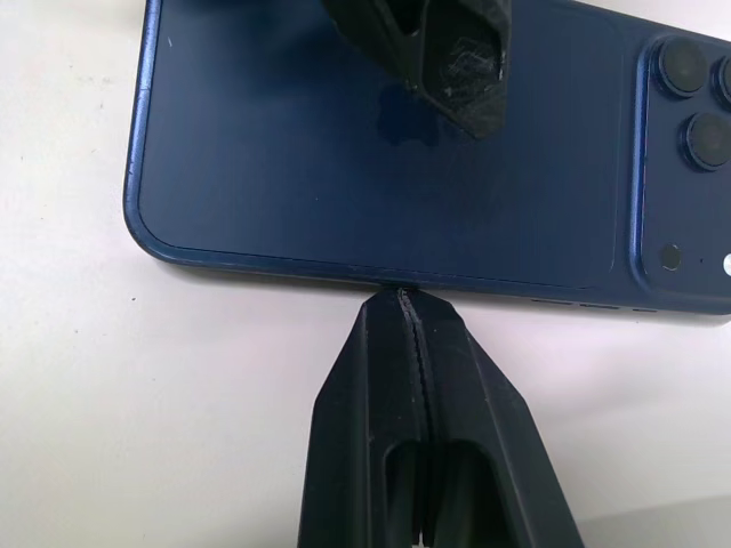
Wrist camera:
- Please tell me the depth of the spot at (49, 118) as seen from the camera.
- 9.9 cm from the camera.
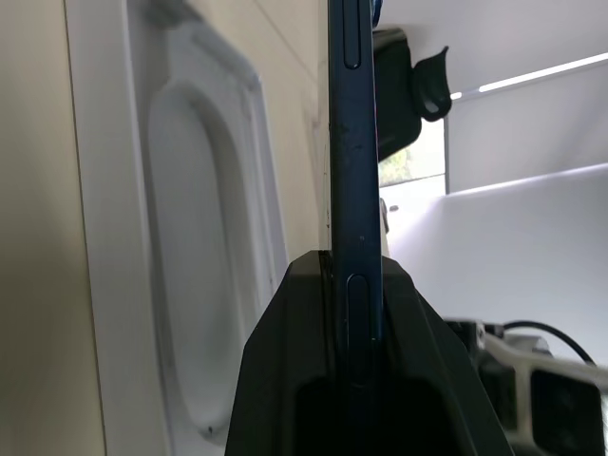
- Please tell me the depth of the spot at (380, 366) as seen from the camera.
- 6.2 cm from the camera.
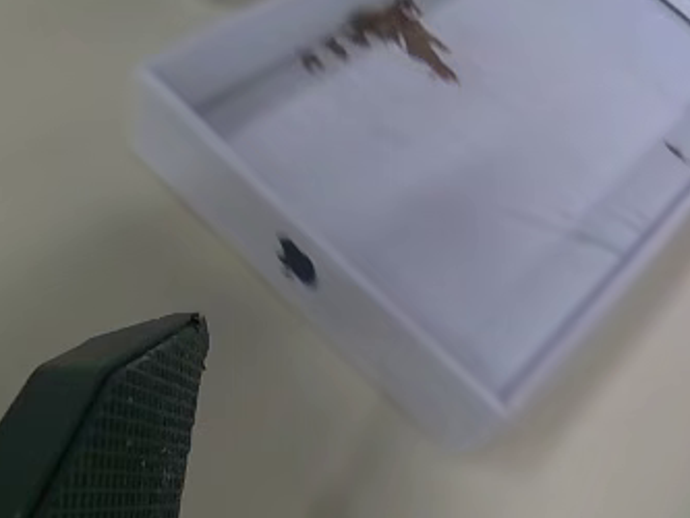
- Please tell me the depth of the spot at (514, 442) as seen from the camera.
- 16.6 cm from the camera.
